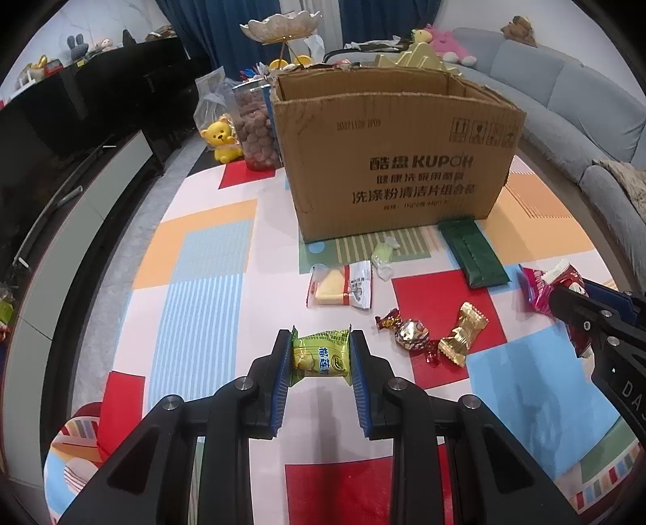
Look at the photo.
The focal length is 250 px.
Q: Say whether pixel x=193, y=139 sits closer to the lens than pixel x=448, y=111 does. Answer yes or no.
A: No
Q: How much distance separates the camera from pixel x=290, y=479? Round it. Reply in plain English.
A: The depth of pixel x=290, y=479 is 5 inches.
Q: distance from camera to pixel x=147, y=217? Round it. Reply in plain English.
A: Looking through the camera, pixel x=147, y=217 is about 43 inches away.
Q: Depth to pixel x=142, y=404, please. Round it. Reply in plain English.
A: Seen from the camera, pixel x=142, y=404 lies at a depth of 7 inches.
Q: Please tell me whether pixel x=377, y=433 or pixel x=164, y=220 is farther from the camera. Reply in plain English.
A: From the camera's viewpoint, the farther of pixel x=377, y=433 and pixel x=164, y=220 is pixel x=164, y=220.
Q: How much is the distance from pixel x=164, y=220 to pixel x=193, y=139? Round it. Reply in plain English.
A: The segment joining pixel x=164, y=220 and pixel x=193, y=139 has a length of 77 inches.
